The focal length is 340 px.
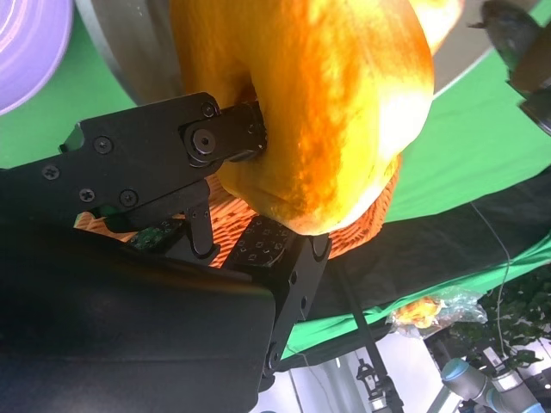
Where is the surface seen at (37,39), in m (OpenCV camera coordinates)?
(-0.122, -0.084, 0.167)

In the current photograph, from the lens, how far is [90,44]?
0.187 m

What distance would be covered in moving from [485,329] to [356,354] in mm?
523

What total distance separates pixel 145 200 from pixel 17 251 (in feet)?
0.093

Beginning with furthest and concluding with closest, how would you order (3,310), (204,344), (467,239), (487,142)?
(467,239) > (487,142) > (204,344) > (3,310)

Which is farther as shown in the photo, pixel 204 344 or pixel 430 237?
pixel 430 237

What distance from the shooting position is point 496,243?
870 mm

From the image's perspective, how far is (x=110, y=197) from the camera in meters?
0.069

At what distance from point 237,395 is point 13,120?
0.761 ft

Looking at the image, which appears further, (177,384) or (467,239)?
(467,239)

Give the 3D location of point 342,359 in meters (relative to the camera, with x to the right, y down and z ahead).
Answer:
(0.264, 0.652, 1.411)

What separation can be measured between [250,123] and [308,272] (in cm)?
5.2

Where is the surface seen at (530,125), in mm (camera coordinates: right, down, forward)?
(349, -112, 460)

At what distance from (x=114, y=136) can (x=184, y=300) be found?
3.7cm

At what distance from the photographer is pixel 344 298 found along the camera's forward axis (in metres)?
0.831

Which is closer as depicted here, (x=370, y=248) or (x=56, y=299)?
(x=56, y=299)

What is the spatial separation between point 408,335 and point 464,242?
1.073 feet

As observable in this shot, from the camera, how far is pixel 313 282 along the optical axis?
0.370ft

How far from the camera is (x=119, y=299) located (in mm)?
53

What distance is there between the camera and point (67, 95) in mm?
208

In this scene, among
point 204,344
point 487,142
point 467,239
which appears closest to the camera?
point 204,344

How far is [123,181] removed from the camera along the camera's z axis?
0.070m

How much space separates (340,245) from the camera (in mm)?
385
